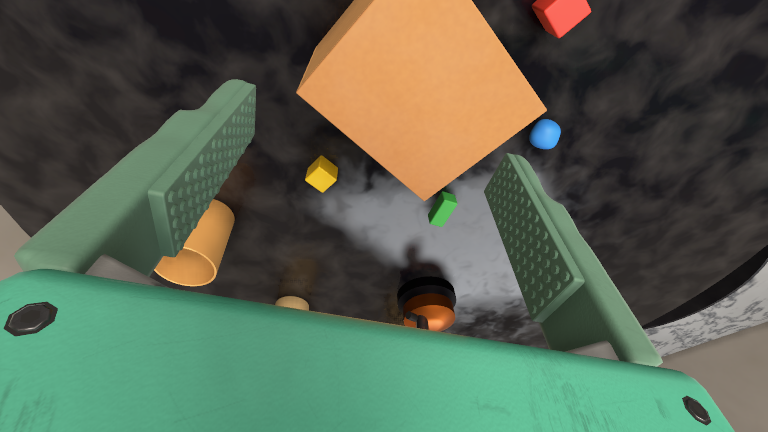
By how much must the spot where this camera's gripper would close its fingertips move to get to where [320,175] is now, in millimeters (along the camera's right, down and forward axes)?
(-72, -16, 240)

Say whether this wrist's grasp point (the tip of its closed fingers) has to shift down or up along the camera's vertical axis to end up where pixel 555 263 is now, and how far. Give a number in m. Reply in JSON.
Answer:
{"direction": "down", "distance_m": 0.045}

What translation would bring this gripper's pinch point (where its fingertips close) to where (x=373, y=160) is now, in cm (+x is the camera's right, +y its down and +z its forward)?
(-1.2, -3.6, 26.1)

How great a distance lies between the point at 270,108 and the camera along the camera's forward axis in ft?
1.172

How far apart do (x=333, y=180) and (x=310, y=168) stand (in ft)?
0.108

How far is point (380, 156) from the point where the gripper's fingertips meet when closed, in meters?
0.128

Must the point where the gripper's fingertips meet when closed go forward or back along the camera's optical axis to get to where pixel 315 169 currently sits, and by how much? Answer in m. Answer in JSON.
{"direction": "forward", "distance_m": 0.236}

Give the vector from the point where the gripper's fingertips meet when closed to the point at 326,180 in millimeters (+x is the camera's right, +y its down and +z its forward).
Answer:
(-66, -10, 245)

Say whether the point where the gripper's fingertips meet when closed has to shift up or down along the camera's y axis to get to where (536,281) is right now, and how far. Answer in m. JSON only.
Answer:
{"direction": "down", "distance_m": 0.052}

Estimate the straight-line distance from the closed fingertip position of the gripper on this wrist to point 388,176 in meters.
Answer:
0.277

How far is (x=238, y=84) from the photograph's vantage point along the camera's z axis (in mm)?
122

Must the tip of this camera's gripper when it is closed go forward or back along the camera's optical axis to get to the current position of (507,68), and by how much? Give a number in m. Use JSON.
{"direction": "forward", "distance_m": 0.085}

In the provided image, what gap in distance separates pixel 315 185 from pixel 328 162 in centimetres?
3.2

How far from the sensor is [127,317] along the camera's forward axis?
4.1 cm

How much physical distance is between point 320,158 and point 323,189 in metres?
0.036

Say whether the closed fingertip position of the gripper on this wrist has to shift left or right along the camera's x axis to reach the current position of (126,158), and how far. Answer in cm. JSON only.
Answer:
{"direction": "left", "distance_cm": 6.0}

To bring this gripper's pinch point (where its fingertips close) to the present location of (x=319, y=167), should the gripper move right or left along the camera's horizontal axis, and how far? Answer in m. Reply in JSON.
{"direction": "left", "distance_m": 0.072}

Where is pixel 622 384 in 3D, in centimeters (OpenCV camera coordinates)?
(3.8, 2.7, 5.4)

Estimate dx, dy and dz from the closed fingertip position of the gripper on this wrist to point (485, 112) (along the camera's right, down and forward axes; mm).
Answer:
(76, -46, 105)

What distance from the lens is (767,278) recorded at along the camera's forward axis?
1.850 metres
